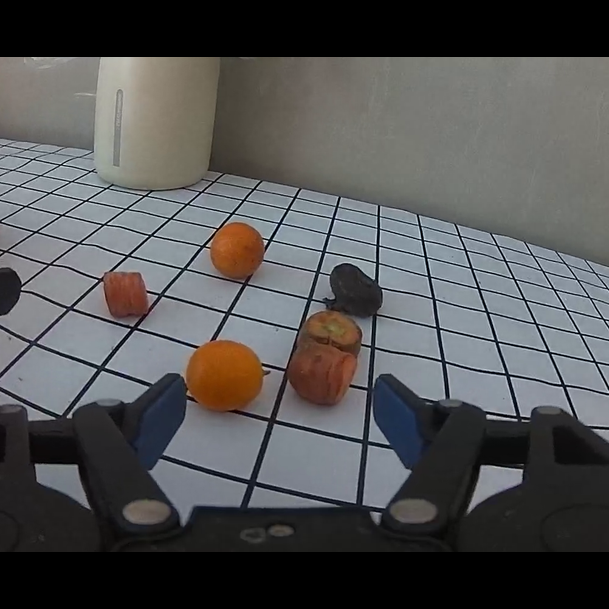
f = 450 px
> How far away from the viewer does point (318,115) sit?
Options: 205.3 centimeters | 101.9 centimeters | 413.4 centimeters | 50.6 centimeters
50.6 centimeters
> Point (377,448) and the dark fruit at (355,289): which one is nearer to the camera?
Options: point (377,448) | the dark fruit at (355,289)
point (377,448)
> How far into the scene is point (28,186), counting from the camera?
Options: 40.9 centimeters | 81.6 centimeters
40.9 centimeters
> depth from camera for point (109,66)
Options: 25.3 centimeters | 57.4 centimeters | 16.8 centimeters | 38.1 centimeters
38.1 centimeters
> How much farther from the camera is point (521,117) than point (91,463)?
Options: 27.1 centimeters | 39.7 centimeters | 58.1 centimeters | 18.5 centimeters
39.7 centimeters
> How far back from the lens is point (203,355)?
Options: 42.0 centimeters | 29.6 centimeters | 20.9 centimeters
20.9 centimeters
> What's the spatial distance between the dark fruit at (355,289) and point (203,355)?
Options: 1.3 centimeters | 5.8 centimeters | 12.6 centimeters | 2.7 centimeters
12.6 centimeters
